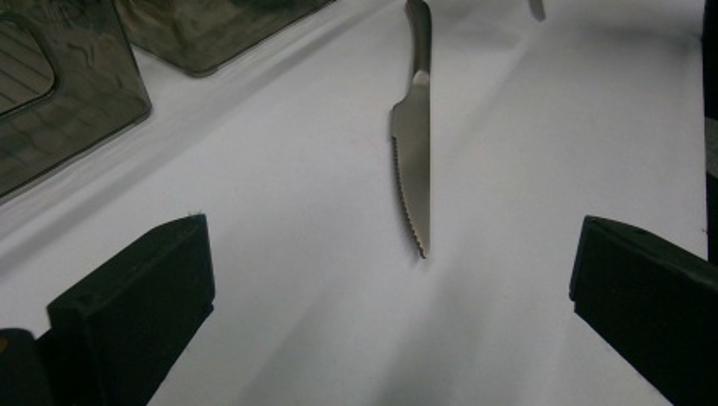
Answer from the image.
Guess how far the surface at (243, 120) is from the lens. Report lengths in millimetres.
The camera is 193 millimetres from the surface at (243, 120).
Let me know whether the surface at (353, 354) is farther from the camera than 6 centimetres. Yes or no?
Yes.
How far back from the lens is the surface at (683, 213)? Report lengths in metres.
It's 0.189 metres away.
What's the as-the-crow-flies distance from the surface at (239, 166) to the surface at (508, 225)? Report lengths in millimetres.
Roughly 130 millimetres.
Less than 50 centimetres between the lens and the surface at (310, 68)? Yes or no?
Yes.
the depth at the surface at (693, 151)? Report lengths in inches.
Approximately 8.7 inches.
